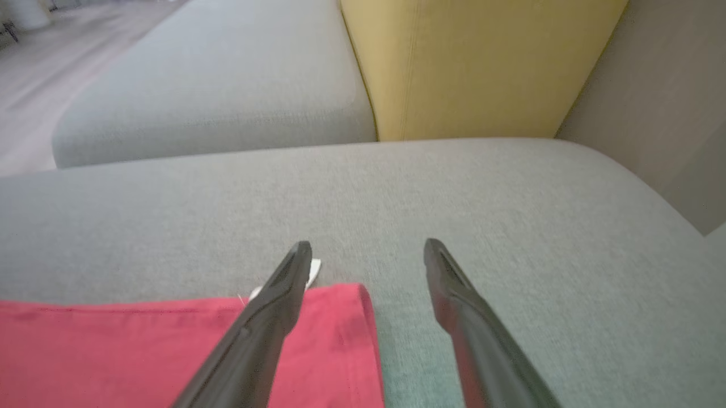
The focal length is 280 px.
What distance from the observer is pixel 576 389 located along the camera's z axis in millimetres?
161

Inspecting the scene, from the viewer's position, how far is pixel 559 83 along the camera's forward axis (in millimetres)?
399

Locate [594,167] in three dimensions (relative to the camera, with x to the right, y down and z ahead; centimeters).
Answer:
(27.4, -7.1, 32.5)

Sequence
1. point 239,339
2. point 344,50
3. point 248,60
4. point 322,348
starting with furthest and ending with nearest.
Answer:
point 344,50 → point 248,60 → point 322,348 → point 239,339

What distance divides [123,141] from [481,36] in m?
0.547

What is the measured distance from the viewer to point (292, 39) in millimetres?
608

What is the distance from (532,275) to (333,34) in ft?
2.413

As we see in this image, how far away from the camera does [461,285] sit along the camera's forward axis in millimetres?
84

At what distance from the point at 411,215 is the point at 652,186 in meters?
0.370

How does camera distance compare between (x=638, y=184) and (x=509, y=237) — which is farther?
(x=638, y=184)

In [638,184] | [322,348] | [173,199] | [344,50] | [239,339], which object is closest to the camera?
[239,339]

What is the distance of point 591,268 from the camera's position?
21.7cm

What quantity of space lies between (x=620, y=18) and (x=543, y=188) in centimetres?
31.4

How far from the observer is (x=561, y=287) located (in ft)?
0.672

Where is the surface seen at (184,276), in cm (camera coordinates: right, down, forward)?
(-13.0, 3.6, 20.0)

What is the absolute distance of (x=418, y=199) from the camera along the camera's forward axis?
0.263 metres

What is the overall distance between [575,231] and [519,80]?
0.258m

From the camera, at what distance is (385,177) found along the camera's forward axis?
28.7 cm

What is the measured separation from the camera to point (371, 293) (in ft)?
0.639

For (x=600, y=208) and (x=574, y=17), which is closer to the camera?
(x=600, y=208)

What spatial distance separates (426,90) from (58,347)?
1.488 ft

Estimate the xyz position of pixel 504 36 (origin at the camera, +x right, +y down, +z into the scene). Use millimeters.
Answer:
(177, -240, 344)

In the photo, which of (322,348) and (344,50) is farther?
(344,50)
